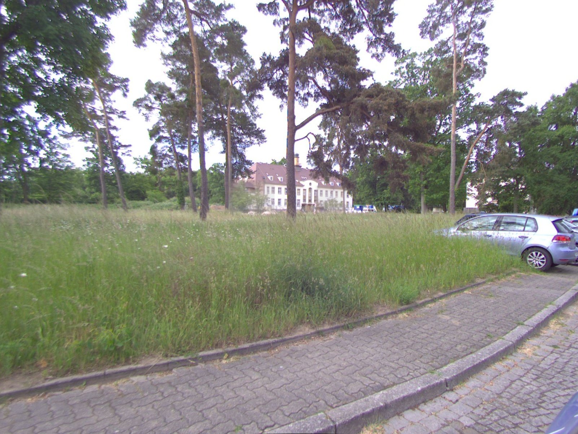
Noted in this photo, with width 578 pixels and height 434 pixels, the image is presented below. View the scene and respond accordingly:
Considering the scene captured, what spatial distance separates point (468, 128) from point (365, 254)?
60.9 meters

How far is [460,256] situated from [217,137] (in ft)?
146

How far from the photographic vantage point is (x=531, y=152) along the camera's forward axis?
61.3 metres

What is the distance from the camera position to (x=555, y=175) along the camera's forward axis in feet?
195

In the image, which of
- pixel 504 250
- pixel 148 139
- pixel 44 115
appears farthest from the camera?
pixel 148 139

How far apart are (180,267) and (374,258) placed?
309 centimetres

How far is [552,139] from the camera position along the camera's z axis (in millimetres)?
71463

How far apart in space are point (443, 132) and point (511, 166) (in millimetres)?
19131

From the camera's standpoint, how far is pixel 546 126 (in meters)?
59.5

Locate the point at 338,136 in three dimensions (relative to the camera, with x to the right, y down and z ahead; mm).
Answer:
(1679, -2609, 12044)

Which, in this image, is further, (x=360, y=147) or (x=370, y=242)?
(x=360, y=147)

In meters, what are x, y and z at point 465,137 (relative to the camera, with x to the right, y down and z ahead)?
(31.13, -13.44, 62.16)

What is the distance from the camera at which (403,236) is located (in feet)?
23.3

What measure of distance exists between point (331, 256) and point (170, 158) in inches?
2194

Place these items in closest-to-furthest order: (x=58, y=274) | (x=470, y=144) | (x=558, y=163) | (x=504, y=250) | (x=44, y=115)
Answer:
1. (x=58, y=274)
2. (x=504, y=250)
3. (x=44, y=115)
4. (x=470, y=144)
5. (x=558, y=163)

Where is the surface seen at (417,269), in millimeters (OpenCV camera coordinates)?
(2356, 923, 6525)

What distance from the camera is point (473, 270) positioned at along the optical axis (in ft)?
22.7

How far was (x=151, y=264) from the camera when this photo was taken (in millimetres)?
4186

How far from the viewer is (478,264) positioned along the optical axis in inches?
290

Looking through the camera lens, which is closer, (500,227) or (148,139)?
(500,227)

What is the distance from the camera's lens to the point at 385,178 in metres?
14.9

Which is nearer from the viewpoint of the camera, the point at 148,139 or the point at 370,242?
the point at 370,242

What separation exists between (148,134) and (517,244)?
168ft
